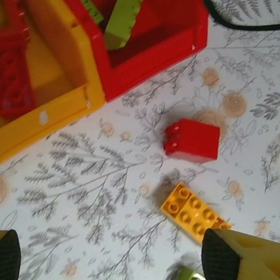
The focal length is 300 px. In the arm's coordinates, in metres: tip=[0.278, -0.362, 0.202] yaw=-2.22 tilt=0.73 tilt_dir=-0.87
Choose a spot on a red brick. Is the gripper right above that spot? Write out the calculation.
Red brick: pixel (192, 140)
Going straight down, the gripper lands at: (70, 224)
Gap right in the image: about 0.106 m
Gap up in the image: about 0.073 m
Image right, in the arm's axes = (cos(yaw), sin(yaw)) = (cos(-2.22), sin(-2.22)) = (-0.605, -0.797)
Image up, in the arm's axes = (-sin(yaw), cos(yaw)) = (0.797, -0.605)
Move = gap right * image right + gap up * image up = 0.106 * (-0.605, -0.797) + 0.073 * (0.797, -0.605) = (-0.006, -0.129) m
Goal = tip + move = (0.278, -0.362) + (-0.006, -0.129) = (0.272, -0.491) m
Distance to move = sqrt((-0.006)^2 + (-0.129)^2) = 0.129 m
Lined up (within 0.02 m)? 0.129 >= 0.02, so no
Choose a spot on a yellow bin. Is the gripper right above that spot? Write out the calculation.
Yellow bin: pixel (34, 122)
Going straight down, the gripper lands at: (70, 224)
Gap right in the image: about -0.034 m
Gap up in the image: about 0.081 m
Image right, in the arm's axes = (cos(yaw), sin(yaw)) = (cos(-2.22), sin(-2.22)) = (-0.605, -0.797)
Image up, in the arm's axes = (-sin(yaw), cos(yaw)) = (0.797, -0.605)
Move = gap right * image right + gap up * image up = -0.034 * (-0.605, -0.797) + 0.081 * (0.797, -0.605) = (0.085, -0.022) m
Goal = tip + move = (0.278, -0.362) + (0.085, -0.022) = (0.363, -0.384) m
Distance to move = sqrt(0.085^2 + (-0.022)^2) = 0.088 m
Lined up (within 0.02 m)? 0.088 >= 0.02, so no
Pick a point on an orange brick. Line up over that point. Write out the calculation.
Orange brick: pixel (192, 212)
Going straight down, the gripper lands at: (70, 224)
Gap right in the image: about 0.107 m
Gap up in the image: about 0.010 m
Image right, in the arm's axes = (cos(yaw), sin(yaw)) = (cos(-2.22), sin(-2.22)) = (-0.605, -0.797)
Image up, in the arm's axes = (-sin(yaw), cos(yaw)) = (0.797, -0.605)
Move = gap right * image right + gap up * image up = 0.107 * (-0.605, -0.797) + 0.010 * (0.797, -0.605) = (-0.057, -0.091) m
Goal = tip + move = (0.278, -0.362) + (-0.057, -0.091) = (0.221, -0.453) m
Distance to move = sqrt((-0.057)^2 + (-0.091)^2) = 0.107 m
Lined up before the move (within 0.02 m)? 0.107 >= 0.02, so no
